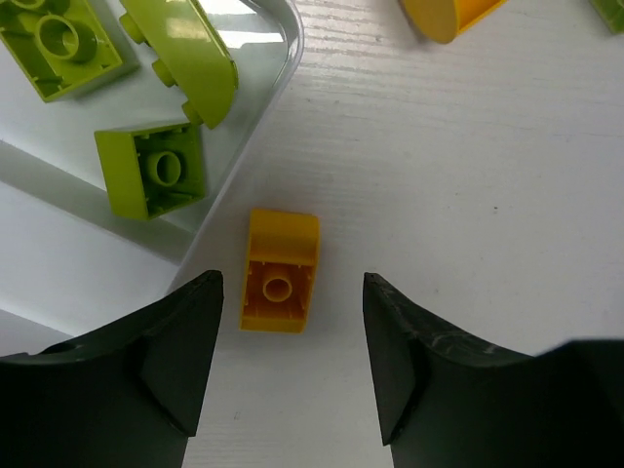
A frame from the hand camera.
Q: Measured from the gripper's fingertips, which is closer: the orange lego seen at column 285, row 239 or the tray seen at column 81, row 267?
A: The orange lego.
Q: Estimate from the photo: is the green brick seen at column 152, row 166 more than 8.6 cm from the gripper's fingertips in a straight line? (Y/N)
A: N.
